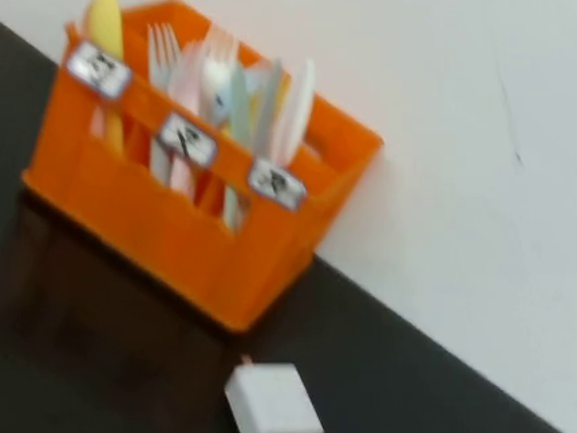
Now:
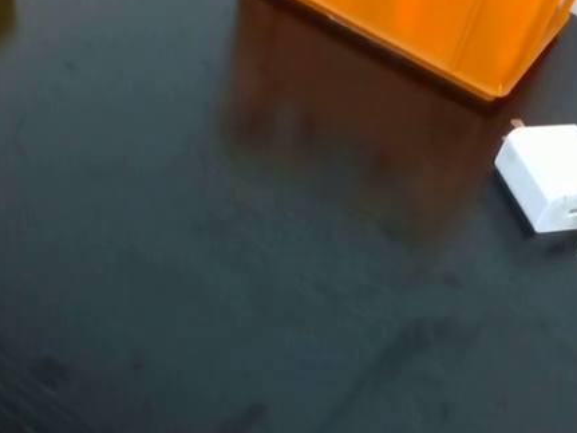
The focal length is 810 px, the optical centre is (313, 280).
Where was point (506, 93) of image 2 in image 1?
[245, 327]
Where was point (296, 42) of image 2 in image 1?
[66, 262]
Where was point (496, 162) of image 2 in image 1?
[225, 389]
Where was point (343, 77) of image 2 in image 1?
[104, 299]
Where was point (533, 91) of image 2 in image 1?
[271, 325]
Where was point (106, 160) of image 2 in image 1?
out of view
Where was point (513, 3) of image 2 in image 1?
[253, 260]
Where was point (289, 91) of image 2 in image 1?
[50, 309]
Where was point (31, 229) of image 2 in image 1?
out of view
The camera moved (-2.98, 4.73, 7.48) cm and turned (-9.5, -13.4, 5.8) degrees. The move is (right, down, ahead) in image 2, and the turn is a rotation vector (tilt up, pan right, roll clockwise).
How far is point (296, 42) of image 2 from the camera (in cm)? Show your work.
Match in image 1: (66, 262)
Lens distortion: small
With the camera's turn undone = (66, 262) rotated by (9.5, 13.4, -5.8) degrees = (253, 144)
Parallax in y = 144 - 42 = 102 px
Pixels from centre = 144 - 280 = -136 px
Depth = (focal length · move down - pixels from centre · move ahead) / parallax = (810 · 4.73 - (-136) · 7.48) / 102 = (3831.3 - (-1017.28)) / 102 = 4848.58 / 102 = 47.5 cm
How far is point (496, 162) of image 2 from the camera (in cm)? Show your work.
Match in image 1: (225, 389)
Lens distortion: small
With the camera's turn undone = (225, 389) rotated by (9.5, 13.4, -5.8) degrees = (420, 252)
Parallax in y = 252 - 162 = 90 px
Pixels from centre = 252 - 280 = -28 px
Depth = (focal length · move down - pixels from centre · move ahead) / parallax = (810 · 4.73 - (-28) · 7.48) / 90 = (3831.3 - (-209.44)) / 90 = 4040.74 / 90 = 44.9 cm
